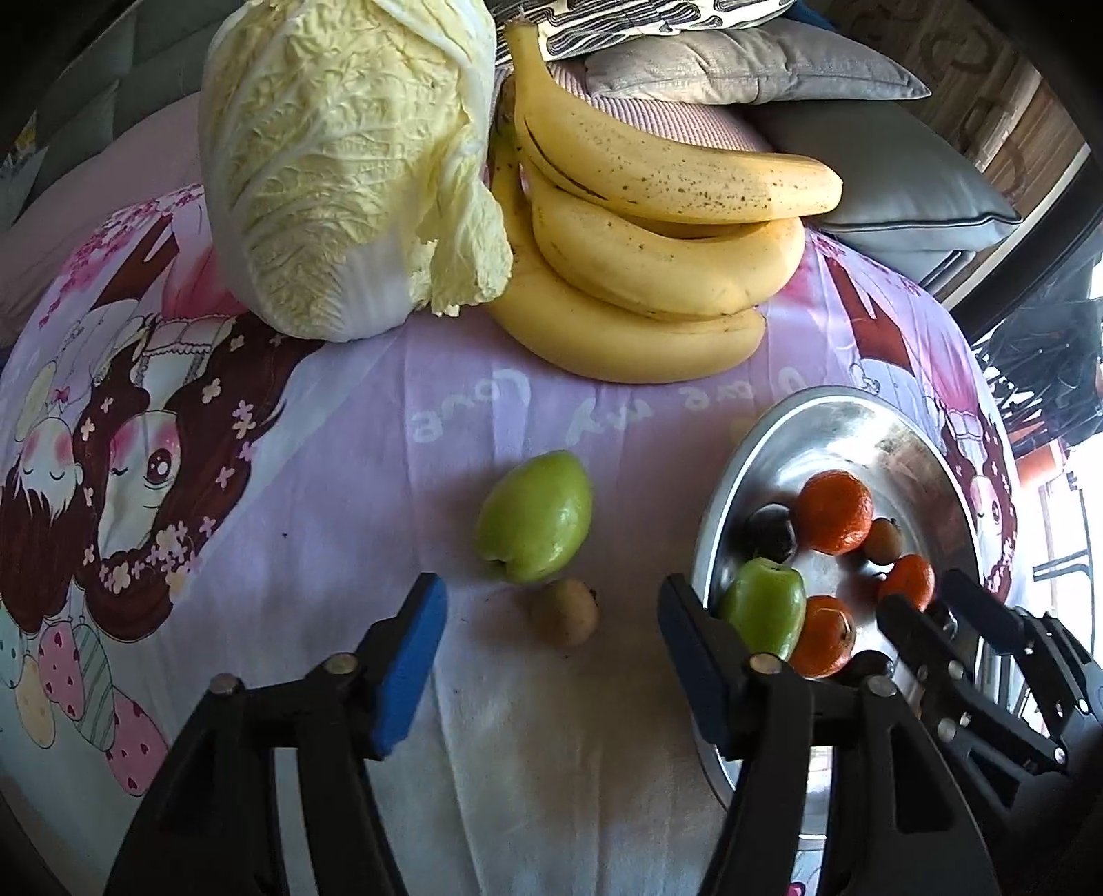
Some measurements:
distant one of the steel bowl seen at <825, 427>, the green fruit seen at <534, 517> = steel bowl
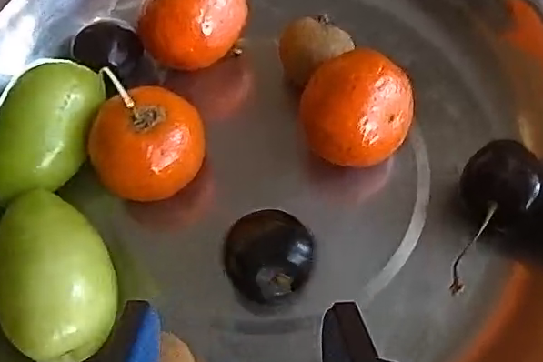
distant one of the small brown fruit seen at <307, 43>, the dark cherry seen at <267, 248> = small brown fruit
